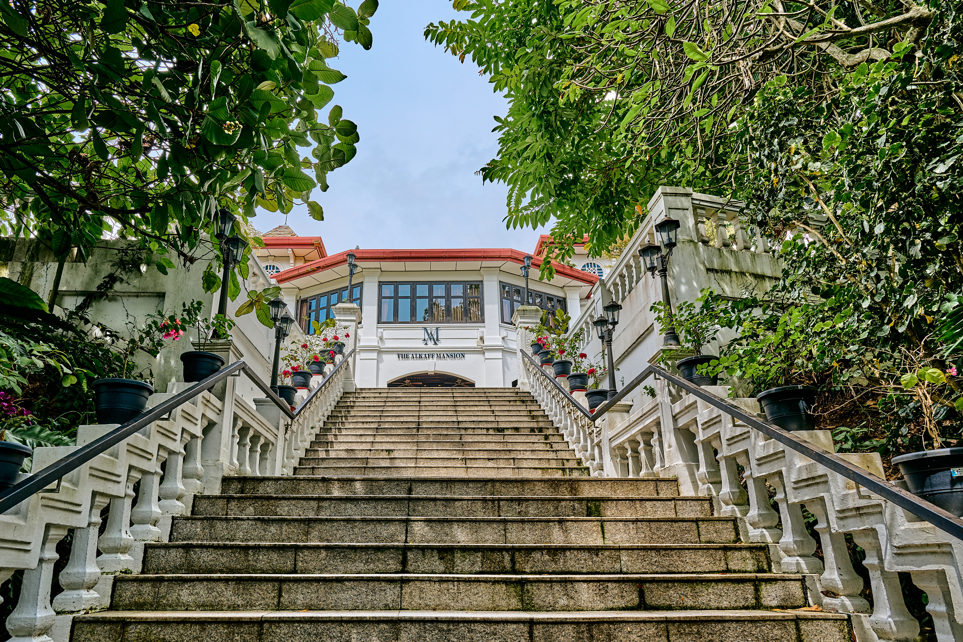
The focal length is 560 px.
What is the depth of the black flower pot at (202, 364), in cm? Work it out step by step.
Edges: (181, 360), (223, 360)
Actual size ≈ 37.7 cm
Size in pixels = 223 − 181 = 42 px
Depth = focal length × actual size / size in pixels = 560 × 37.7 / 42 = 502.7 cm
